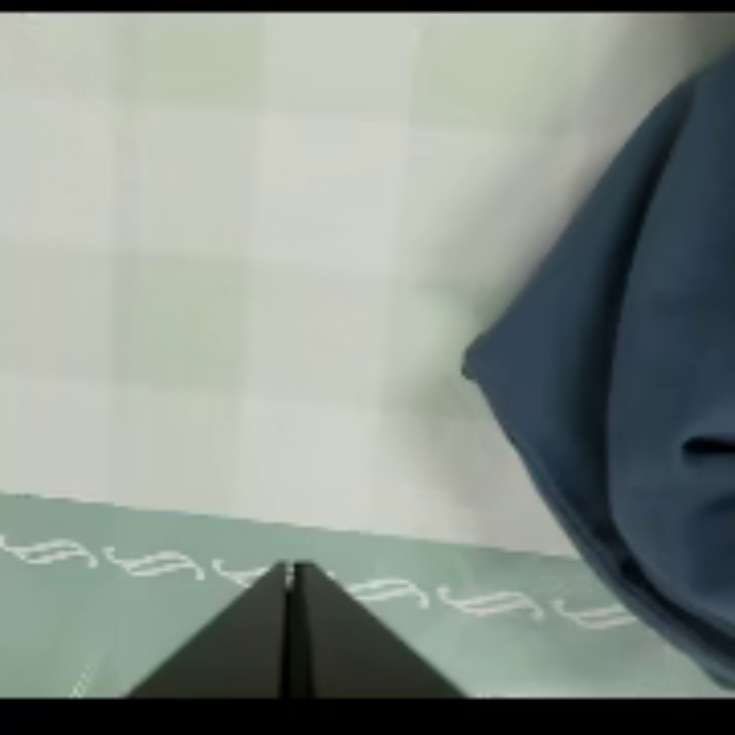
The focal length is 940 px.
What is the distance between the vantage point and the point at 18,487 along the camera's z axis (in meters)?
0.293

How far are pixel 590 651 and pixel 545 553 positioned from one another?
4.0cm

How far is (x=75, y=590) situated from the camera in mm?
306

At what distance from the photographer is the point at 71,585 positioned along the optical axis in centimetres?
30.6

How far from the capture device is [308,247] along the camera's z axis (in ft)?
0.880

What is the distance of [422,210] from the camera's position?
0.869ft

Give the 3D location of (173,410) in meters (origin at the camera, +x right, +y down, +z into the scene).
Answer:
(-0.060, 0.013, 0.284)

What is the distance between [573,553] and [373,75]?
158mm

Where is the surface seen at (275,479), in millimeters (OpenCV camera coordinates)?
(-29, 35, 292)

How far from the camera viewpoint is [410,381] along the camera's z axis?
0.923 feet

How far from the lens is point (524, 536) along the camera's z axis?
298 mm

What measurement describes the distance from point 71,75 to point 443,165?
104 millimetres

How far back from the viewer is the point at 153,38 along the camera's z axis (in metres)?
0.251

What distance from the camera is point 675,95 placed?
250 millimetres

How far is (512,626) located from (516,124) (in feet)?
0.520

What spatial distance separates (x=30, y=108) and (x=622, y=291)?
170 mm

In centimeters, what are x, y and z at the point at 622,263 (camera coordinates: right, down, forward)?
(6.8, -2.8, 25.9)

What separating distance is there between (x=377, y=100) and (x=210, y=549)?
149 millimetres
